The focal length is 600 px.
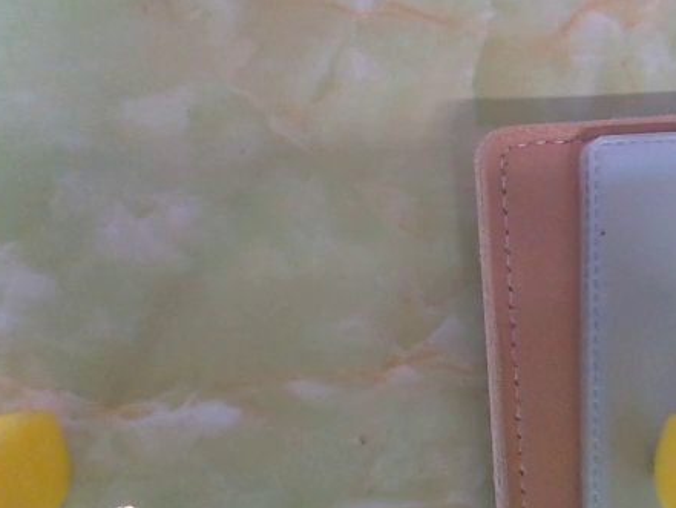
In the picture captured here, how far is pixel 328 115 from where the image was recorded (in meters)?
0.096

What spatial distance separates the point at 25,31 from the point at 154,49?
0.020m

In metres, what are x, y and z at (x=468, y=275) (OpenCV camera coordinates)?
(0.022, 0.003, 0.099)

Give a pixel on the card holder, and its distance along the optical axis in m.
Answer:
(532, 356), 0.098 m

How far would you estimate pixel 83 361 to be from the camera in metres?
0.096

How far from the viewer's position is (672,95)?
0.325ft

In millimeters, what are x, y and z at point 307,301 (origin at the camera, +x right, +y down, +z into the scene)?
(-5, 8, 98)

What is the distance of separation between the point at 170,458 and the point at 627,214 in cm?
8.2

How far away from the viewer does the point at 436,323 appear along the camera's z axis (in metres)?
0.100

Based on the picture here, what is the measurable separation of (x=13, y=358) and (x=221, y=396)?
3.3 cm

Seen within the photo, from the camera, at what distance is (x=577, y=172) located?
0.092 metres

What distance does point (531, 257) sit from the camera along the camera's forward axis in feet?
0.313

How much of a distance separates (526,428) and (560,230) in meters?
0.033

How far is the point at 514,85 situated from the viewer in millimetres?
97

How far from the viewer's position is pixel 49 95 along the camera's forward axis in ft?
0.303
